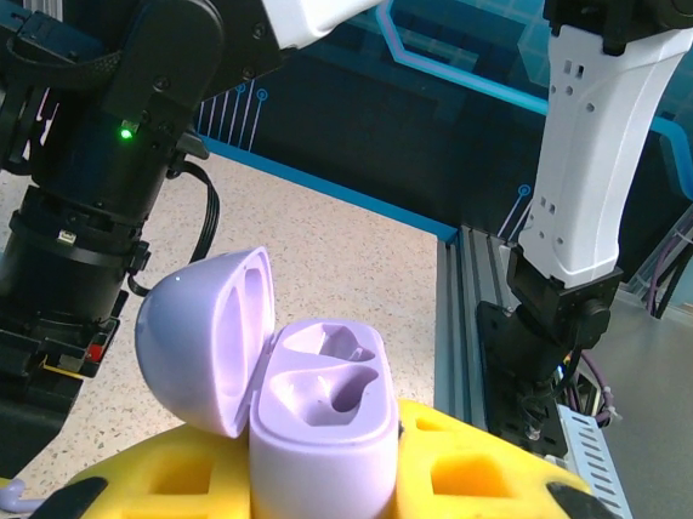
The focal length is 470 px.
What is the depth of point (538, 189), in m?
0.365
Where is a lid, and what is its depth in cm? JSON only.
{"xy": [205, 320], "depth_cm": 6.3}
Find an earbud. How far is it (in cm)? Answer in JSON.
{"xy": [6, 498], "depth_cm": 26.4}
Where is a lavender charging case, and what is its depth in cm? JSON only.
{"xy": [311, 385], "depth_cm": 7.4}
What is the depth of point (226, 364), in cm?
6.8
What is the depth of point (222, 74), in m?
0.201
